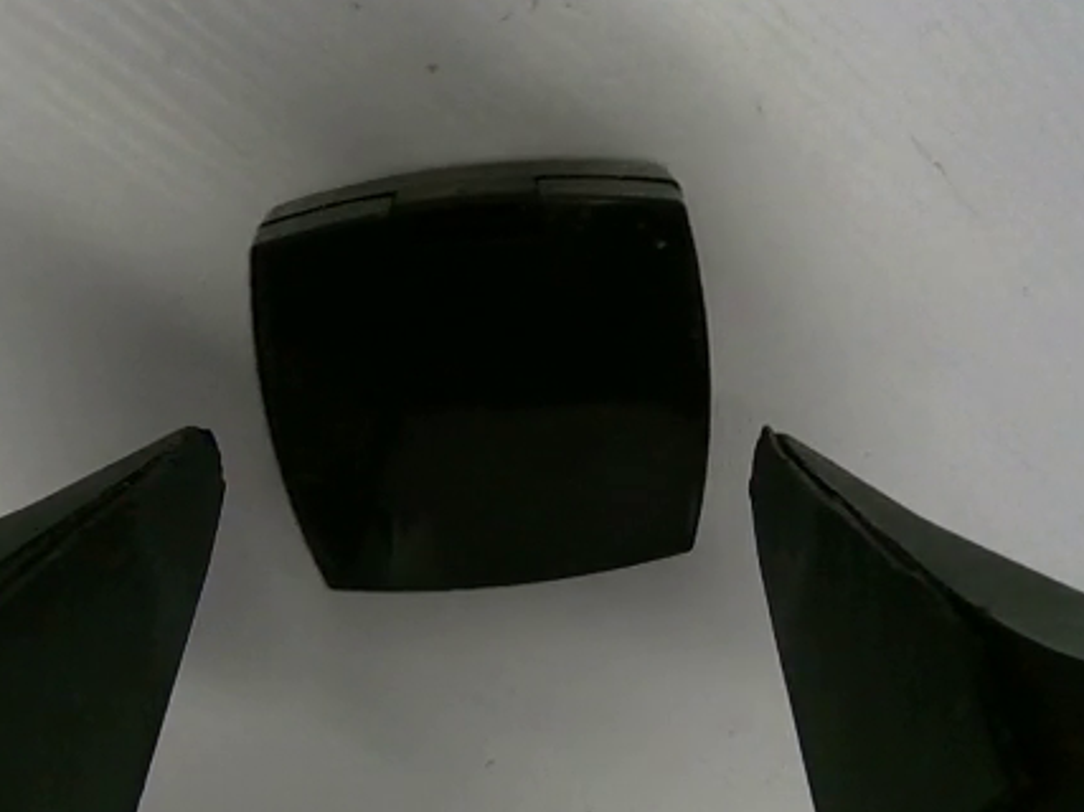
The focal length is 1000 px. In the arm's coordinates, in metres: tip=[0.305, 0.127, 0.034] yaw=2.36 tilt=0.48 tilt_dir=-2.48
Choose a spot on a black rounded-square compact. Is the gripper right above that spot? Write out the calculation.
Black rounded-square compact: pixel (481, 374)
Where the gripper would land: (483, 441)
Error right in the image ≈ -0.001 m
Error up in the image ≈ 0.012 m
Image right, in the arm's axes = (cos(yaw), sin(yaw)) = (cos(2.36), sin(2.36)) = (-0.710, 0.704)
Image up, in the arm's axes = (-sin(yaw), cos(yaw)) = (-0.704, -0.710)
Move = error right * image right + error up * image up = -0.001 * (-0.710, 0.704) + 0.012 * (-0.704, -0.710) = (-0.008, -0.009) m
Target = tip + move = (0.305, 0.127) + (-0.008, -0.009) = (0.297, 0.118) m
Distance to move = sqrt((-0.008)^2 + (-0.009)^2) = 0.012 m
Lined up (within 0.02 m)? 0.012 < 0.02, so yes
